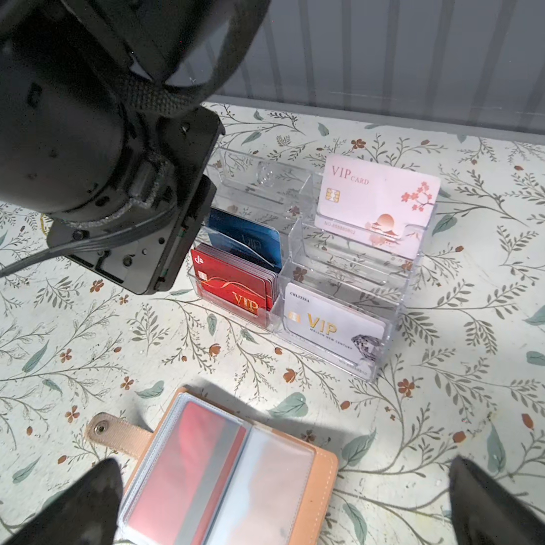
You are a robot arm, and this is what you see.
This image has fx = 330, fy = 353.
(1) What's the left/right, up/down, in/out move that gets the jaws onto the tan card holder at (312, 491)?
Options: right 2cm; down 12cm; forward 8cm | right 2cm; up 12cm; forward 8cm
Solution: right 2cm; down 12cm; forward 8cm
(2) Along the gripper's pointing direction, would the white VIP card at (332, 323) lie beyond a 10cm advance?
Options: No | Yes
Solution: Yes
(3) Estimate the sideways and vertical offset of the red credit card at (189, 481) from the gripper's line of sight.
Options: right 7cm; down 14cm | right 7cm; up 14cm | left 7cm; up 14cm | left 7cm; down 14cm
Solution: left 7cm; down 14cm
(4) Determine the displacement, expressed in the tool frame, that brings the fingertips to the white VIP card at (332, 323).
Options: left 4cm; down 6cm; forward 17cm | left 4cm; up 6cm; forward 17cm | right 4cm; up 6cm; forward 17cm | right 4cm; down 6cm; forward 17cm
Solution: right 4cm; down 6cm; forward 17cm
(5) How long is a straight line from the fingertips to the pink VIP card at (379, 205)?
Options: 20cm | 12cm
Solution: 20cm
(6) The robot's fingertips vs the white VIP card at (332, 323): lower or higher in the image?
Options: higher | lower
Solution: lower
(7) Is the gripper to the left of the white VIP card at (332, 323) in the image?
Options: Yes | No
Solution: Yes
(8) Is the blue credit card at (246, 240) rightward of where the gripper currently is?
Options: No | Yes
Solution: No
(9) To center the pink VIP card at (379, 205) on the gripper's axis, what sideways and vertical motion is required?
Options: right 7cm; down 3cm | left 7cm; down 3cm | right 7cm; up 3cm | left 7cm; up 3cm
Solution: right 7cm; up 3cm
